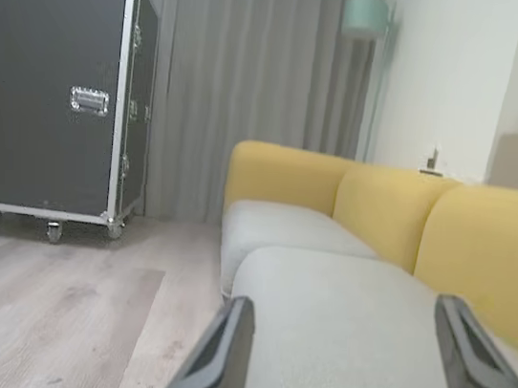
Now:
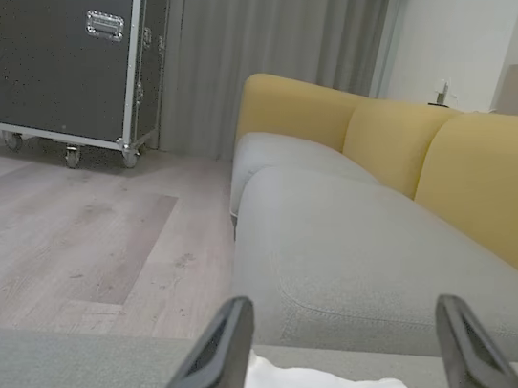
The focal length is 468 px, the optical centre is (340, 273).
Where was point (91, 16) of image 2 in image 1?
[75, 92]
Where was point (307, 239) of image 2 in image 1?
[317, 359]
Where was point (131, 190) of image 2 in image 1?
[115, 266]
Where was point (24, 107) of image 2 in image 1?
[4, 183]
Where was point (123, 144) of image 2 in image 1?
[108, 218]
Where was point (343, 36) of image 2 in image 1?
[328, 100]
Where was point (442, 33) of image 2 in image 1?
[428, 100]
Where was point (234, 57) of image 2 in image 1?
[221, 123]
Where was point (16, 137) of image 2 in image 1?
out of view
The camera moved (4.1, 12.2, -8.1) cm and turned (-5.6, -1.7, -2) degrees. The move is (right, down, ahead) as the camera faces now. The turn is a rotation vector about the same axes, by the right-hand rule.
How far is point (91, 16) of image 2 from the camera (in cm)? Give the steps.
In image 1: (75, 92)
Lens distortion: too large to triangulate
Estimated depth ~ 210.4 cm
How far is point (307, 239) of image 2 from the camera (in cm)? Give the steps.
In image 1: (317, 359)
Lens distortion: small
Without the rotation = (317, 359) rotated by (5.6, 1.7, 2) degrees = (329, 312)
Disparity in y = 312 - 239 = 73 px
Pixels from centre = 312 - 273 = 39 px
Depth = (focal length * move down - pixels from centre * move ahead) / disparity = (468 * 12.2 - 39 * (-8.1)) / 73 = (5709.6 - (-315.9)) / 73 = 6025.5 / 73 = 82.5 cm
